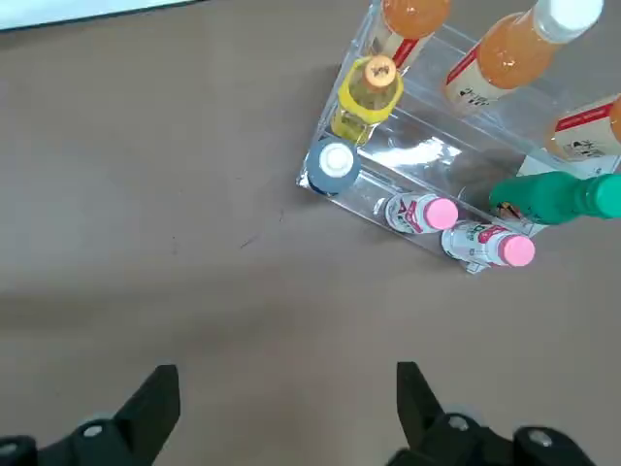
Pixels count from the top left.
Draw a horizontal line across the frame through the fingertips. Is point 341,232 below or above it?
above
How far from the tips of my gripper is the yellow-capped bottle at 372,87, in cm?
27.8
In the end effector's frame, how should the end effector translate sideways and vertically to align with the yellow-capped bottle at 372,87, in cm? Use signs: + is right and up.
[6.4, 16.7]
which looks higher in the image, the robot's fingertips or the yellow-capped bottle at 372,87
the yellow-capped bottle at 372,87
